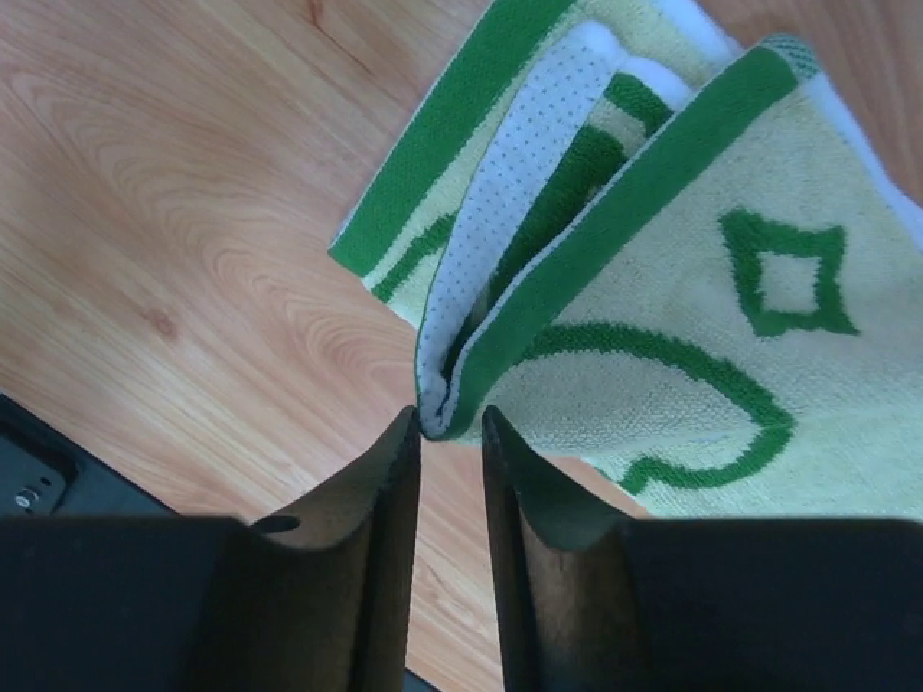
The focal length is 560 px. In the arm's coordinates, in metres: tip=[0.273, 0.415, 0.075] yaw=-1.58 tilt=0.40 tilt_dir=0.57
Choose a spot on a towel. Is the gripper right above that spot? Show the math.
Towel: pixel (710, 339)
Where the gripper would land: (451, 419)
Error right in the image ≈ 0.064 m
Error up in the image ≈ 0.021 m
Image right, in the arm's axes = (cos(yaw), sin(yaw)) = (cos(-1.58), sin(-1.58)) = (-0.009, -1.000)
Image up, in the arm's axes = (-sin(yaw), cos(yaw)) = (1.000, -0.009)
Move = error right · image right + error up · image up = 0.064 · (-0.009, -1.000) + 0.021 · (1.000, -0.009) = (0.020, -0.064) m
New position = tip + move = (0.273, 0.415) + (0.020, -0.064) = (0.293, 0.351) m
Length of the move = √(0.020² + (-0.064)²) = 0.067 m
Lined up (within 0.02 m)? 0.067 ≥ 0.02, so no
